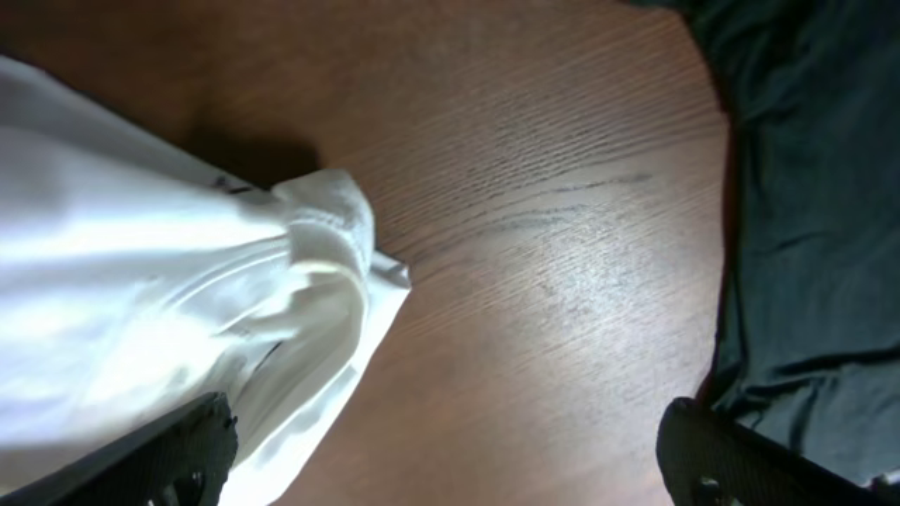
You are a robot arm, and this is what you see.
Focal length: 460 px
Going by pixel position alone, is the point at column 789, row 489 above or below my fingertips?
below
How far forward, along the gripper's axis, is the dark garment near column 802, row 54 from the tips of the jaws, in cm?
15.2 centimetres
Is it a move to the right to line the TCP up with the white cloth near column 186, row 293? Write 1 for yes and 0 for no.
0
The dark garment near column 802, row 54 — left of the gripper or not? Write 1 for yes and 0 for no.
0
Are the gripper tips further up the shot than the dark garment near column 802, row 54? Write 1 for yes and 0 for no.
0
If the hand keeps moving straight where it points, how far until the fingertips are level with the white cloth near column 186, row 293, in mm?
83 millimetres
